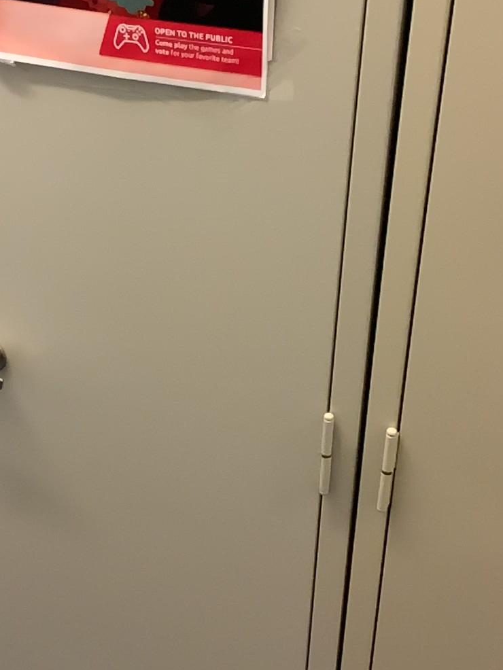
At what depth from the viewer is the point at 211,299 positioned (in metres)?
1.07

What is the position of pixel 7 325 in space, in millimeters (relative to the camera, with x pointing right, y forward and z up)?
(-271, 1200, 11)

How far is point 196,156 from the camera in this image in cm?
102

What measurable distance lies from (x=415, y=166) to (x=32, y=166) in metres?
0.40

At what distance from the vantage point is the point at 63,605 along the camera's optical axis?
134 cm

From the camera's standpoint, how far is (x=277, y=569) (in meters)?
1.18

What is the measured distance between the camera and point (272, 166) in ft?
3.24

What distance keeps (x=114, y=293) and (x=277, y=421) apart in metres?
0.21

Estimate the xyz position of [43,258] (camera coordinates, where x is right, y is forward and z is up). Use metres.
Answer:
(-0.22, 1.14, 0.08)

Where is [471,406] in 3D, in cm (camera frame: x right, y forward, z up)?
(20, 101, -6)

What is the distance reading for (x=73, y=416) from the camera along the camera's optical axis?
121 centimetres

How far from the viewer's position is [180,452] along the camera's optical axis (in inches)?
46.0

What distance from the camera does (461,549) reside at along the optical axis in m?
1.07

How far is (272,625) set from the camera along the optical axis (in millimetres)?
1215
